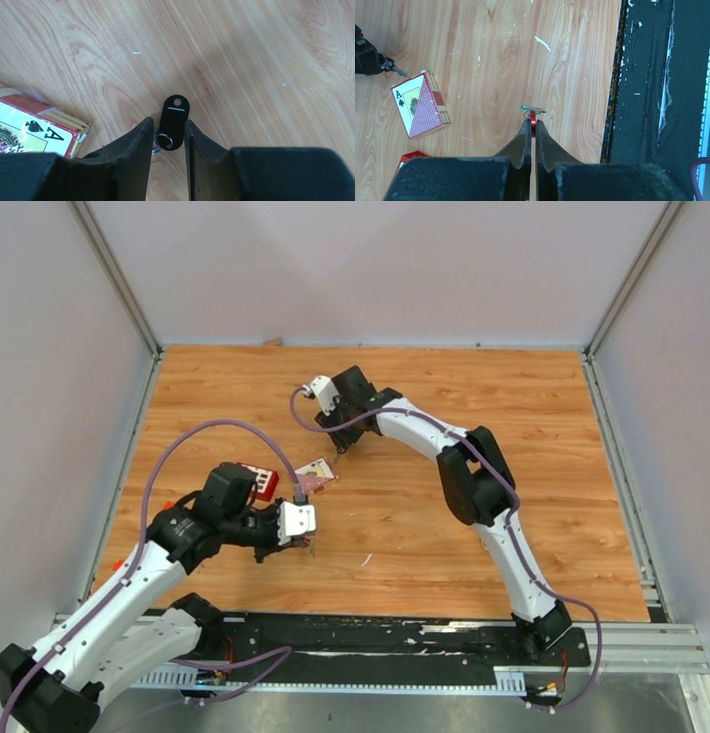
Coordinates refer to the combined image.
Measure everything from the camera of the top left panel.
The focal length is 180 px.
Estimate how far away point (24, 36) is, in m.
0.13
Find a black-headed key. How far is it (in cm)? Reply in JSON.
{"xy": [174, 120], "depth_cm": 15.0}
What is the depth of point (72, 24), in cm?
13.4
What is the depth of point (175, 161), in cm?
16.1
